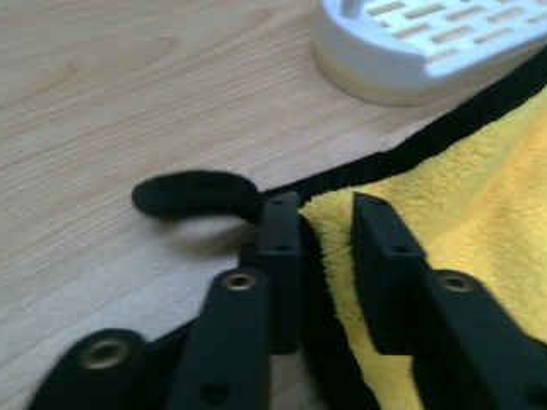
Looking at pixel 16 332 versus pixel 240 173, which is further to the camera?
pixel 240 173

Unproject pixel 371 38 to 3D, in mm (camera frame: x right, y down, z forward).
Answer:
(34, -58, 128)

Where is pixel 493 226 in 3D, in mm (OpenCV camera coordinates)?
(61, 6, 100)

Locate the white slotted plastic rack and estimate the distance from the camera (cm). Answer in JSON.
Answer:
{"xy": [440, 40], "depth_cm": 15.0}

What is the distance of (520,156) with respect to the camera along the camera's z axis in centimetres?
11.9

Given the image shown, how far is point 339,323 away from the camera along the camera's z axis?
0.09m

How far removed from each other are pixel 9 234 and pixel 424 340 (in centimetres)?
12.1

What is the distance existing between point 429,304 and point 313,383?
0.112 feet

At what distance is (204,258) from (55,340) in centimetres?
4.4

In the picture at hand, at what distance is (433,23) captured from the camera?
0.16m

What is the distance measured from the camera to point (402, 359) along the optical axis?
82 mm

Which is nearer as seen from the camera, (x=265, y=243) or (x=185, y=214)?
(x=265, y=243)

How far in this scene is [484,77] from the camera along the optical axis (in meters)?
0.15

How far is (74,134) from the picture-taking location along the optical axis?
138 mm

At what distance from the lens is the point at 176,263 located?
112 mm

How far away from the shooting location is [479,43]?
148 mm

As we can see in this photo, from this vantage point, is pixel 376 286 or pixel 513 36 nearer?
pixel 376 286

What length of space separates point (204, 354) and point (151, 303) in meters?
0.06
